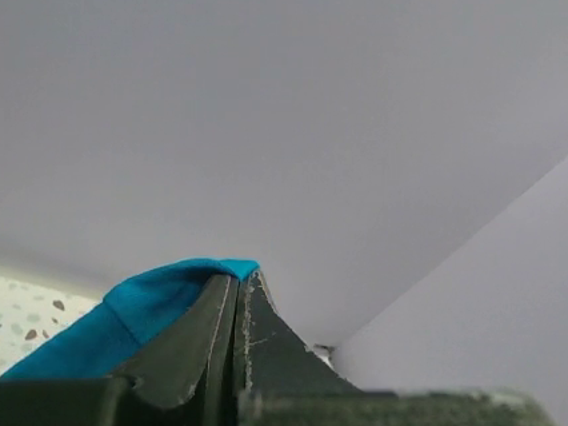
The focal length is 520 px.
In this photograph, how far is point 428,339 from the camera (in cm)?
102.3

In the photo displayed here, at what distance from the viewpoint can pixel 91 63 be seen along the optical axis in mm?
564

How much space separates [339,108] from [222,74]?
174 mm

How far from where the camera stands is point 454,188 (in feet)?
2.93

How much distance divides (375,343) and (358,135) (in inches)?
21.17

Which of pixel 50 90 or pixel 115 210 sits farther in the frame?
pixel 115 210

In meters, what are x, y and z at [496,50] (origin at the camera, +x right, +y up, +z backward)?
(0.290, 0.222, -0.704)

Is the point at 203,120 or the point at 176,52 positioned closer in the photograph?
the point at 176,52

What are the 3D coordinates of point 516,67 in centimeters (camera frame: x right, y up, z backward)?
(33.0, 20.7, -73.5)

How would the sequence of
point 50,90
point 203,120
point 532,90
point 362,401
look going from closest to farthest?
point 362,401 → point 50,90 → point 203,120 → point 532,90

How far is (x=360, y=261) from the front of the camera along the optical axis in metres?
0.97

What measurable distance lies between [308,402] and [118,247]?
0.79 meters

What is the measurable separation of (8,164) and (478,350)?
814mm

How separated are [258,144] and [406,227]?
35.6 centimetres

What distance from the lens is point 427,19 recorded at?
2.099 feet

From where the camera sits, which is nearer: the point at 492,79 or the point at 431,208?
the point at 492,79

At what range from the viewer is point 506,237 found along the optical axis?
0.97 metres

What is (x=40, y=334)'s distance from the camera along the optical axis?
2.280ft

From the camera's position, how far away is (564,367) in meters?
0.83

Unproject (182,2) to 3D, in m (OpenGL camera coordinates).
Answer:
(-0.109, 0.225, -0.542)

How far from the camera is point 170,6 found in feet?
1.78

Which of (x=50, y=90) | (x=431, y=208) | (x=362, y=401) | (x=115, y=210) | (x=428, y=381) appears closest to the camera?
(x=362, y=401)

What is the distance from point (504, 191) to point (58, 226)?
747 mm
